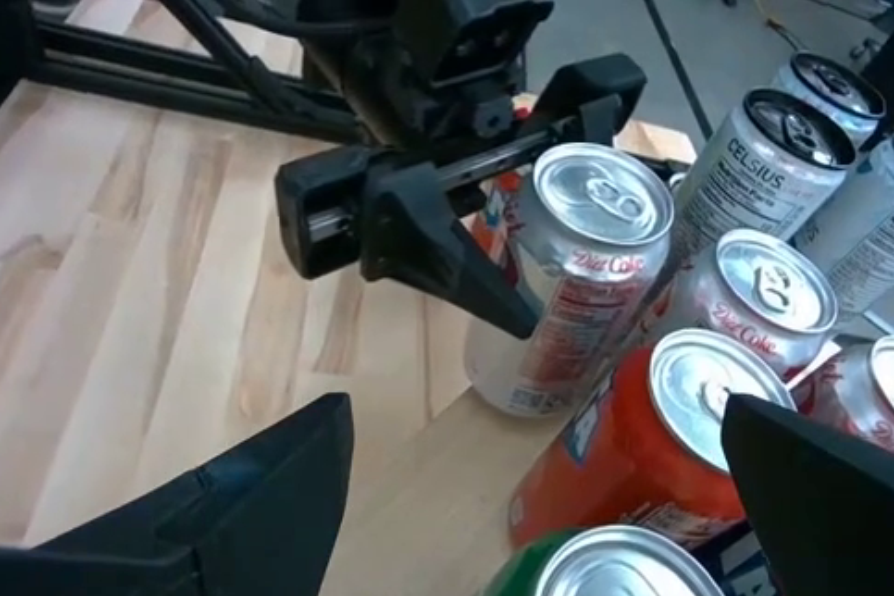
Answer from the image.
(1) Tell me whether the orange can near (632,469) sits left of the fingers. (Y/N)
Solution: N
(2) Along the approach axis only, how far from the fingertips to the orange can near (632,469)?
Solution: Roughly 6.1 centimeters
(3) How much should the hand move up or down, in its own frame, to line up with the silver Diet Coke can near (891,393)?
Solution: Down 4.5 centimeters
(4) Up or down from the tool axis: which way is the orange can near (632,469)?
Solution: Down
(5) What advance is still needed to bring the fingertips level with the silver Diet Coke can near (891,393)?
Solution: Roughly 9.8 centimeters
